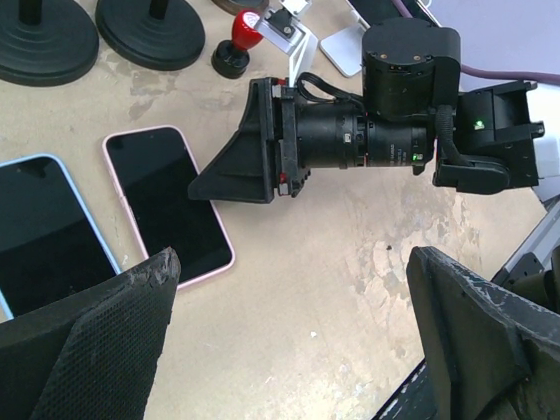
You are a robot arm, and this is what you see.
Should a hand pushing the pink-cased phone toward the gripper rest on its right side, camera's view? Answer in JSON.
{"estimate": "no"}
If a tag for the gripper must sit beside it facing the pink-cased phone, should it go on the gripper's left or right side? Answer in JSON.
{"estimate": "left"}
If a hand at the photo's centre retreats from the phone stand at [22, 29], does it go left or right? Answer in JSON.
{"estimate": "right"}
